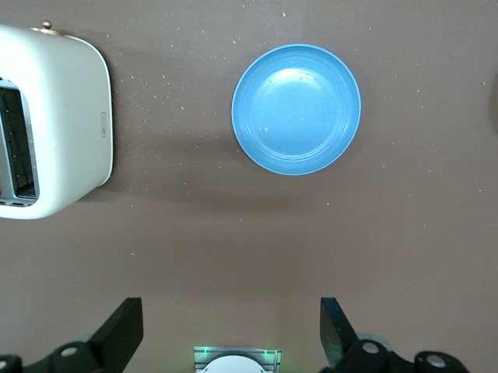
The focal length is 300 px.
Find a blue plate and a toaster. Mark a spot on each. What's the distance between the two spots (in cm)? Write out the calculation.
Blue plate: pixel (296, 104), depth ≈ 47.6 cm
Toaster: pixel (56, 105), depth ≈ 33.7 cm
Difference in the image plane ≈ 29.5 cm
Depth difference = 47.6 − 33.7 = 13.9 cm
Straight-line distance = √(difference in the image plane² + depth difference²) = √(29.5² + 13.9²) = 32.6 cm
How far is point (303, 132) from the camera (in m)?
0.49
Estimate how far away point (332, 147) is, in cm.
49.1
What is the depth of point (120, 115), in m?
0.49
